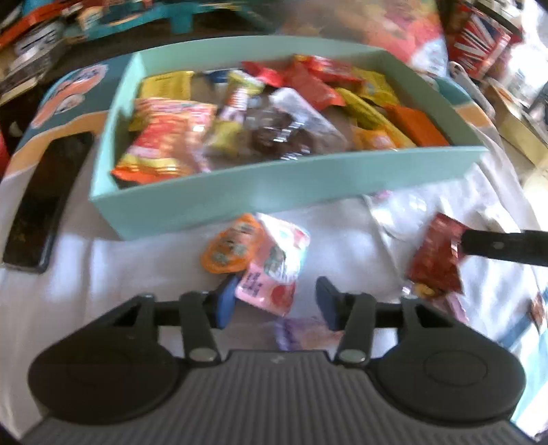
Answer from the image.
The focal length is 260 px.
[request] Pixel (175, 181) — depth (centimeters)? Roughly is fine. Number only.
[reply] 14
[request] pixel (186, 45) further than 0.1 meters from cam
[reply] Yes.
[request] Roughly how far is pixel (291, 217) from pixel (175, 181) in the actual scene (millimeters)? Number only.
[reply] 96
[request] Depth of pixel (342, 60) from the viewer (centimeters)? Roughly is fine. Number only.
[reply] 32
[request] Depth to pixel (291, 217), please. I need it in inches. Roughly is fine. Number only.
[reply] 8
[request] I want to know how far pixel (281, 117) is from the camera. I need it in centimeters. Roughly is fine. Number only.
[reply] 22
